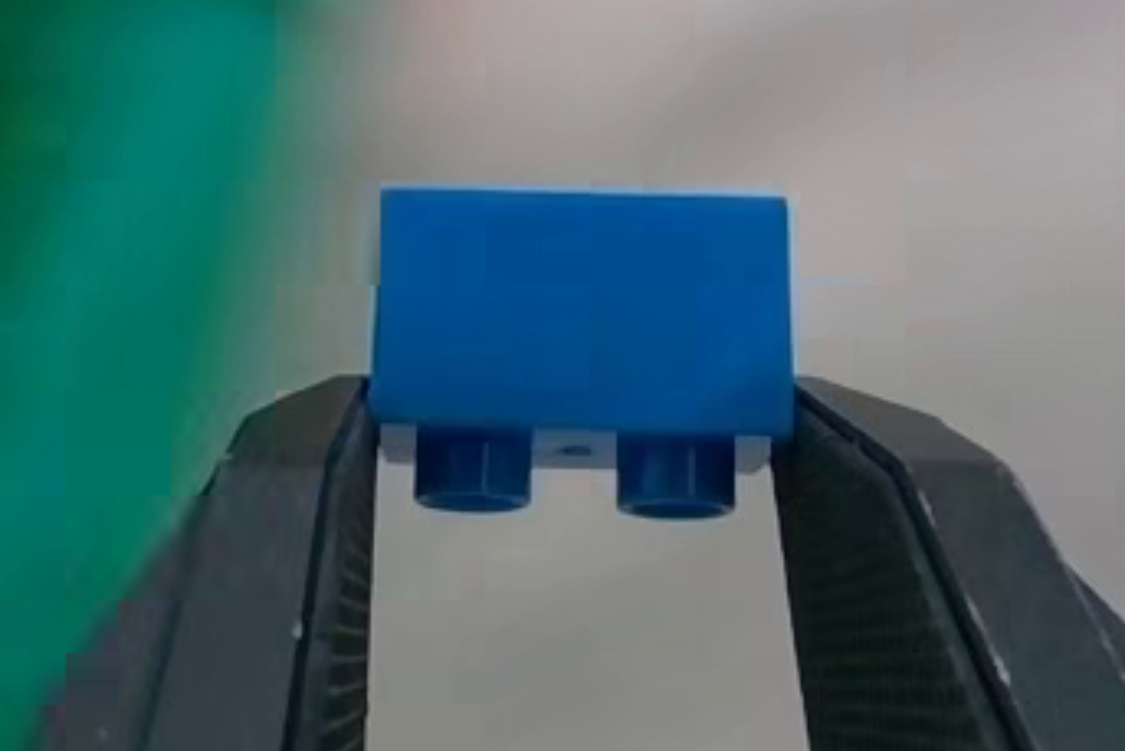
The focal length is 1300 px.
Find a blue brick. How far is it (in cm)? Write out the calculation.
Pixel: (585, 316)
Endpoints: (373, 347), (796, 359)
Span in the image = √((796 − 373)² + (359 − 347)²) = 423 px
Actual span ≈ 3.0 cm
Depth = focal length × actual span / span in the image = 1300 × 3.0 / 423 = 9.2 cm
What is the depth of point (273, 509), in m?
0.07
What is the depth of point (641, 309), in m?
0.09
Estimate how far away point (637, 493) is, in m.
0.09
